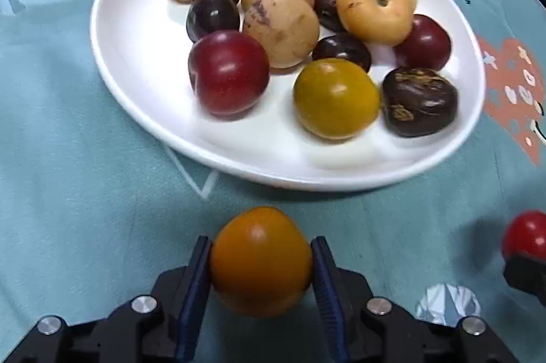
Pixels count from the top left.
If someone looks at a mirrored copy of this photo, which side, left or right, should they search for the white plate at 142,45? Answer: right
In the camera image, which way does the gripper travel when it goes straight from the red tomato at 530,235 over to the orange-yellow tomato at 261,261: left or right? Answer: left
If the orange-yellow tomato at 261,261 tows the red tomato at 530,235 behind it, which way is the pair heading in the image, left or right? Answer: left
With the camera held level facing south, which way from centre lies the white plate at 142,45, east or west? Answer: east
